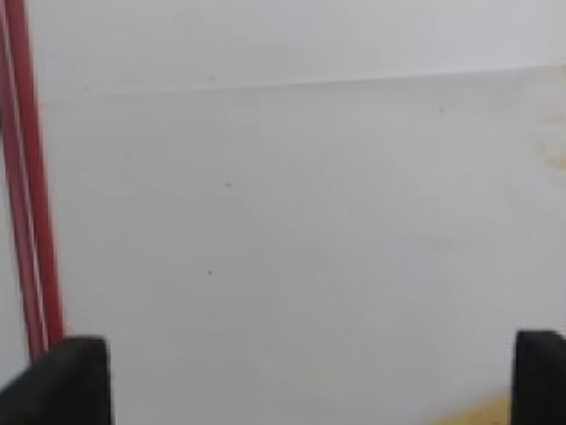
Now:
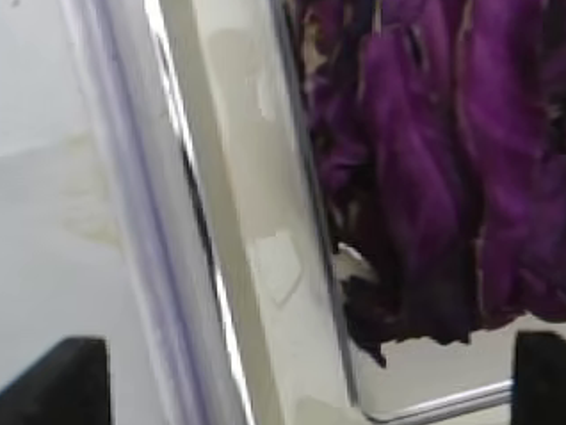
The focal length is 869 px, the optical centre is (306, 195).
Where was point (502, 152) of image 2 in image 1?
out of view
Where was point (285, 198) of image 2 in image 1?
out of view
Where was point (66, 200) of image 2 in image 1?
[543, 124]
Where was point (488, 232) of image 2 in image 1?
out of view
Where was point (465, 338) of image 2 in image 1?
out of view
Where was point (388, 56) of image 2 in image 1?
out of view
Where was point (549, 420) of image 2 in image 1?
on the gripper
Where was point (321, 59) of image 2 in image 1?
out of view
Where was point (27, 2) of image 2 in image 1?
out of view
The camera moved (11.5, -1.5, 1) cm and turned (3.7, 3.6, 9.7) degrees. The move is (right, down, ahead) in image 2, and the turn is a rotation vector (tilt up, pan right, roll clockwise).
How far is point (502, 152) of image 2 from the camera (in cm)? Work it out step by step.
In image 1: out of view, so can't triangulate
Depth by eye ~ 21.3 cm
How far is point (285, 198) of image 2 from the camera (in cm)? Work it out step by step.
In image 1: out of view, so can't triangulate
Depth by eye ~ 24.7 cm
